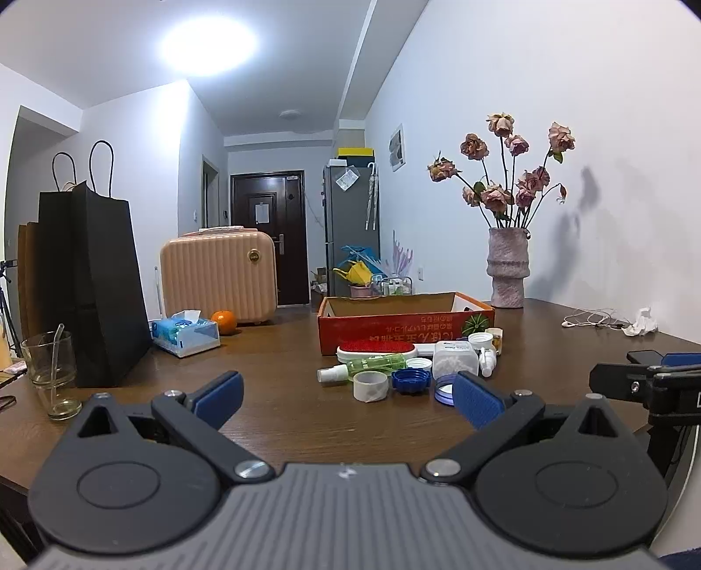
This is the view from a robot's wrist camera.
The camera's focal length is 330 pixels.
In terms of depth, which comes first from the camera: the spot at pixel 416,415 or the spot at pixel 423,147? the spot at pixel 416,415
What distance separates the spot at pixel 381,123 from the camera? 304 centimeters
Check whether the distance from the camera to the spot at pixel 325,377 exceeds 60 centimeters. no
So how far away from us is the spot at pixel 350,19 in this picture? 194 centimeters
